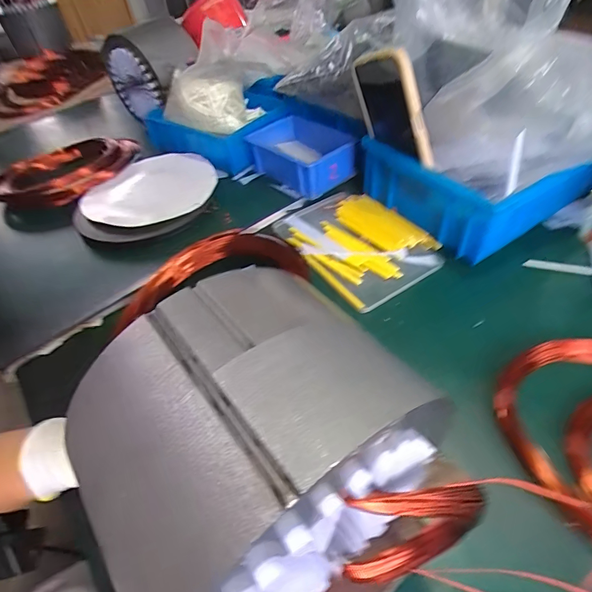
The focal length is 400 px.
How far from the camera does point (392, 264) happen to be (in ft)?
1.46

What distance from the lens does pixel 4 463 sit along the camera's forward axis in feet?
0.96

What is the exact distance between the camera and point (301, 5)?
756mm

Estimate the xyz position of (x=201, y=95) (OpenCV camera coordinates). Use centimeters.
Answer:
(-14.4, -30.8, 60.6)

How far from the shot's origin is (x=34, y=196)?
0.59 metres

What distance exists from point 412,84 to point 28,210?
58.2cm

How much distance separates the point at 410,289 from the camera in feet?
1.40

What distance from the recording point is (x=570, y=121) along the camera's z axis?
1.167 feet

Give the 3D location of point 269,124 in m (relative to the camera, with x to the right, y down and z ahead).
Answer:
(-0.040, -0.258, 0.592)

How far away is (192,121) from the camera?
1.995 feet

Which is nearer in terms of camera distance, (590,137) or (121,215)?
(590,137)

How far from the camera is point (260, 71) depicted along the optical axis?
63.8cm

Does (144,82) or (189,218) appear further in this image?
(144,82)

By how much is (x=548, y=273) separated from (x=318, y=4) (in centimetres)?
68.9

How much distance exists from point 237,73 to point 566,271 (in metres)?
0.54

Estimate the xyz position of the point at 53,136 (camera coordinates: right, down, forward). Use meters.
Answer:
(-0.552, -0.363, 0.901)

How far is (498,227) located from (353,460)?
361 mm

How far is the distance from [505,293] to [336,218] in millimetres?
217

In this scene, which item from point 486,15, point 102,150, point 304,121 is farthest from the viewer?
point 102,150

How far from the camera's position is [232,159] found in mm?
627

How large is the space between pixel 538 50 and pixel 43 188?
2.109ft

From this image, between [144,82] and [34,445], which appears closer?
[34,445]

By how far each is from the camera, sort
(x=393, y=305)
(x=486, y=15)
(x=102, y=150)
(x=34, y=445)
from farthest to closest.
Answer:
(x=102, y=150), (x=486, y=15), (x=393, y=305), (x=34, y=445)
